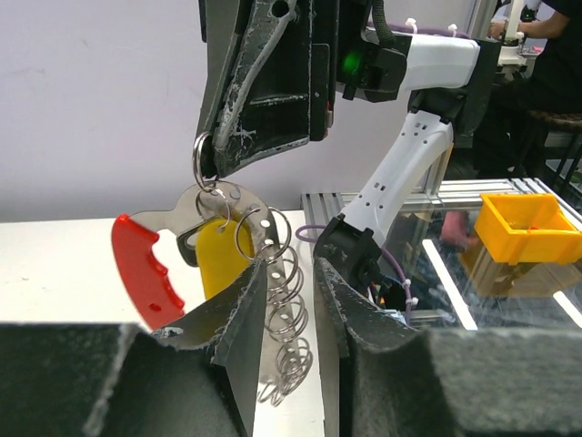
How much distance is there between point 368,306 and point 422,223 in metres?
0.681

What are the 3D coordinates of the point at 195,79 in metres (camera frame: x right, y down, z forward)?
(-0.167, -0.248, 0.619)

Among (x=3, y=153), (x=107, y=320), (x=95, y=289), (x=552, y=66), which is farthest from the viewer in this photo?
(x=552, y=66)

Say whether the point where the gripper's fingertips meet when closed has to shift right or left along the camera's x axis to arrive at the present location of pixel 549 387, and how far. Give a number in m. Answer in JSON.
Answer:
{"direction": "right", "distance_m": 0.023}

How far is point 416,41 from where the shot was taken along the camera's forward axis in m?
0.346

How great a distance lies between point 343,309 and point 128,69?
65.5cm

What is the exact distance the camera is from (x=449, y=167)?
222.0 cm

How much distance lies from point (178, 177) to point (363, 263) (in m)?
0.453

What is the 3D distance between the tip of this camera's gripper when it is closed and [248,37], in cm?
9.9

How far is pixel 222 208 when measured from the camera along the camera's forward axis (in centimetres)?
14.4

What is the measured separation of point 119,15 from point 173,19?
0.269ft

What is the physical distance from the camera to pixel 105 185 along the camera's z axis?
2.450 feet

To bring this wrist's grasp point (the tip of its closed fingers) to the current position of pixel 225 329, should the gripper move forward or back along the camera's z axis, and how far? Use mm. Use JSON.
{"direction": "back", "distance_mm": 73}

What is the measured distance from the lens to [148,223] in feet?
0.516

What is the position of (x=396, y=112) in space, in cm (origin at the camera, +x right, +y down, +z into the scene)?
(20.6, -21.6, 70.1)

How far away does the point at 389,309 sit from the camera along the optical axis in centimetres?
56.5

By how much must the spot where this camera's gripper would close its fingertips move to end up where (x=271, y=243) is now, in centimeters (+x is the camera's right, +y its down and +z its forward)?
(-0.9, -0.9, 0.2)

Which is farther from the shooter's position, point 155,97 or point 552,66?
point 552,66

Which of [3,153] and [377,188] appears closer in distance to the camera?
[377,188]

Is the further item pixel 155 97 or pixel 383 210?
pixel 155 97

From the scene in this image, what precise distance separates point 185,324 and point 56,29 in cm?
68.1

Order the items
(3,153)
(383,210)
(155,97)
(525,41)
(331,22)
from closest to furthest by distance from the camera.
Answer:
(331,22), (383,210), (155,97), (3,153), (525,41)

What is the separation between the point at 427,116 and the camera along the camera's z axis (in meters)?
0.483

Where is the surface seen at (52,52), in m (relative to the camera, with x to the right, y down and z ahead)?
(-0.395, -0.280, 0.582)

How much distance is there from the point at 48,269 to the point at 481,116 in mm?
746

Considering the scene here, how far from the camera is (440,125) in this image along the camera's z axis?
472mm

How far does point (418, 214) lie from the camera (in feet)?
2.470
